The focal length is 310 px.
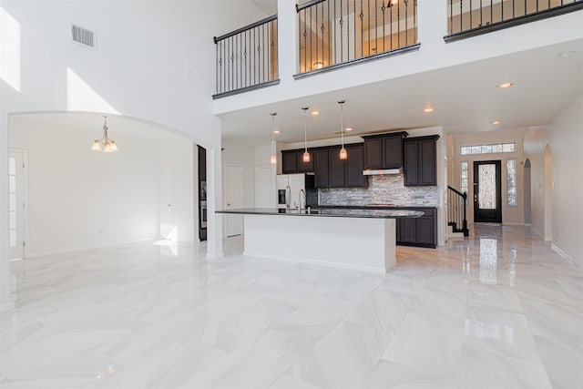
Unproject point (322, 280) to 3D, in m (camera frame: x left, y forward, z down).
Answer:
(-0.44, 4.33, 1.20)

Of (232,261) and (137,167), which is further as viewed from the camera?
(137,167)

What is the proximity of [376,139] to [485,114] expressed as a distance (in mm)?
2197

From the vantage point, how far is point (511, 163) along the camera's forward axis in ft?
36.8

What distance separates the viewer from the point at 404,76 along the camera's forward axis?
3844 mm

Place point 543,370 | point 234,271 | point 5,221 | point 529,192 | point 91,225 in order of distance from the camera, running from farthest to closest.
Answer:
1. point 529,192
2. point 91,225
3. point 234,271
4. point 5,221
5. point 543,370

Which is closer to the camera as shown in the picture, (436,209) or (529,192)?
(436,209)

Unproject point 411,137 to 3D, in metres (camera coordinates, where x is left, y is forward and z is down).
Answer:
(-2.73, 7.05, -1.31)

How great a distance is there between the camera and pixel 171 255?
623 cm

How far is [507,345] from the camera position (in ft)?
8.14

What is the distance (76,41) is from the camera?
4008 mm

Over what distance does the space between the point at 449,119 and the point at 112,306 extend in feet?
21.4

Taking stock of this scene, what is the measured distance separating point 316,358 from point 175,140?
7.35 meters

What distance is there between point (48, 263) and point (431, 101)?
283 inches

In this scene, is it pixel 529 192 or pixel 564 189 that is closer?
pixel 564 189

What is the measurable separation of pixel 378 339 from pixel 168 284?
2875 millimetres

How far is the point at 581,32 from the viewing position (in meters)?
2.96

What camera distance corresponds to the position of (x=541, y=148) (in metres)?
7.82

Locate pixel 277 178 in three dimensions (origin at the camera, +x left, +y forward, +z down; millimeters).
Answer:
(383, 8375, -444)

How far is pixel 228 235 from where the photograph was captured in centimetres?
863

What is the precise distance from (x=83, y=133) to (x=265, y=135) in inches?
165

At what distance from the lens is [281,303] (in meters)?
3.42

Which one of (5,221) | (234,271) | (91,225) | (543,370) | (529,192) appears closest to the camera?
(543,370)
